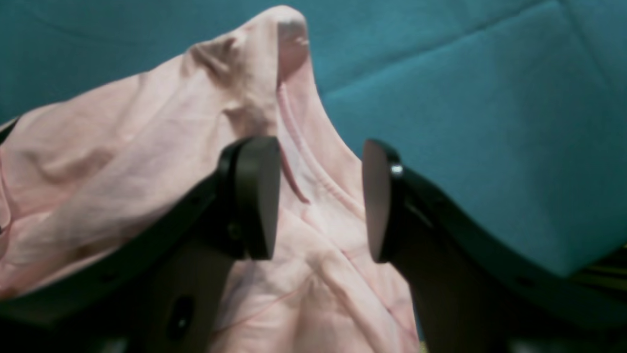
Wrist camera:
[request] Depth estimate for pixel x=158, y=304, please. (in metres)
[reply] Its depth is about 0.063 metres.
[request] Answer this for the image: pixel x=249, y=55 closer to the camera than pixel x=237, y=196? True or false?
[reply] false
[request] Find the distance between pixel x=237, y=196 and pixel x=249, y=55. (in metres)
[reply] roughly 0.096 metres
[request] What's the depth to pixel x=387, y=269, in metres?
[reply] 0.168 metres from the camera.
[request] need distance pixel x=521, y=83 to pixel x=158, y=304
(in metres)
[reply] Roughly 0.246 metres.
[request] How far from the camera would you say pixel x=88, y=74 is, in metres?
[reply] 0.200 metres or so.
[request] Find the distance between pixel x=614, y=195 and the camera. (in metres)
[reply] It's about 0.188 metres away.
